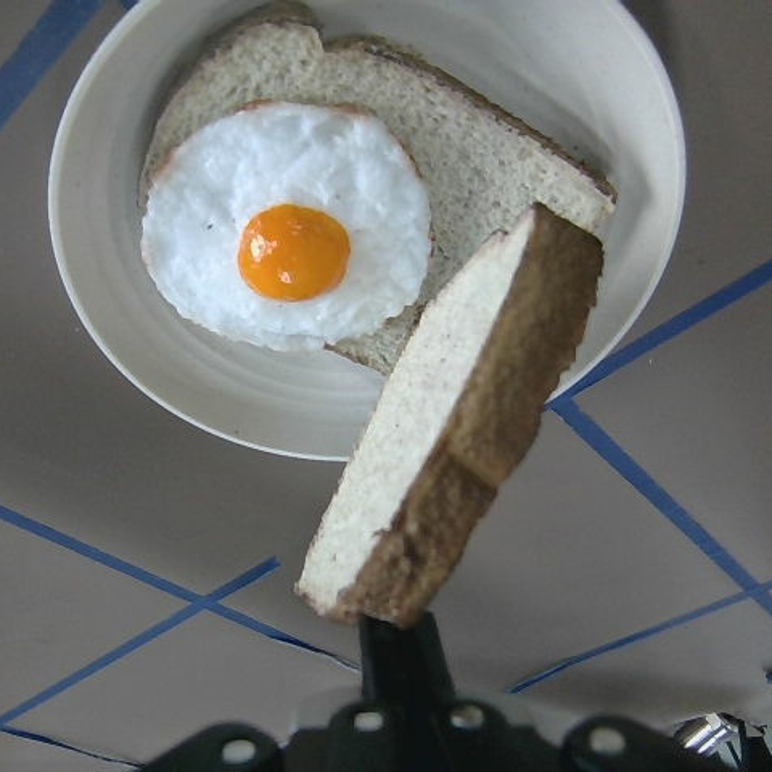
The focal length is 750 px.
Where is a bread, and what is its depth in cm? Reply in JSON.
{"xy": [454, 425], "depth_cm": 13.1}
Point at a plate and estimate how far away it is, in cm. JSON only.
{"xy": [571, 65], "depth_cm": 21.3}
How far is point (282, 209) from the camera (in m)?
0.225
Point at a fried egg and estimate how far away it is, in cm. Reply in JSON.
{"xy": [285, 224], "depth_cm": 22.7}
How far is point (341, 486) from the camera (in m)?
0.176
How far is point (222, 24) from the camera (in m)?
0.205
